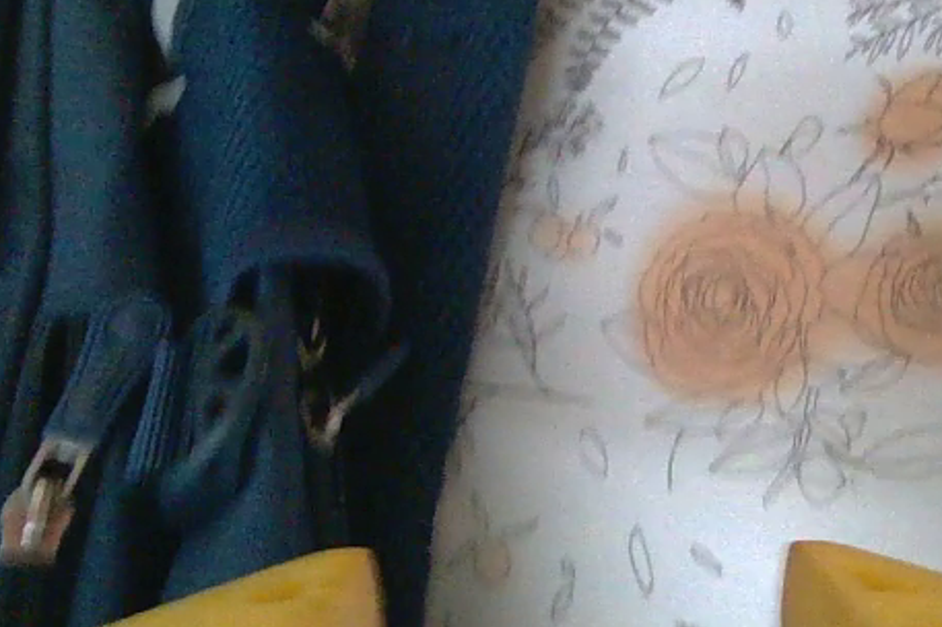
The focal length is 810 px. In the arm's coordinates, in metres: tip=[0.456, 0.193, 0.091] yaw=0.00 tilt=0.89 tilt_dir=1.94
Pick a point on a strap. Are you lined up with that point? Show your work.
Strap: pixel (446, 95)
Going straight down, the gripper lands at: (734, 588)
Offset right in the image ≈ -0.052 m
Offset up in the image ≈ 0.110 m
Image right, in the arm's axes = (cos(yaw), sin(yaw)) = (cos(0.00), sin(0.00)) = (1.000, 0.000)
Image up, in the arm's axes = (-sin(yaw), cos(yaw)) = (0.000, 1.000)
Move = offset right · image right + offset up · image up = -0.052 · (1.000, 0.000) + 0.110 · (0.000, 1.000) = (-0.052, 0.110) m
New position = tip + move = (0.456, 0.193) + (-0.052, 0.110) = (0.404, 0.303) m
Length of the move = √((-0.052)² + 0.110²) = 0.122 m
Lined up (within 0.02 m)? 0.122 ≥ 0.02, so no
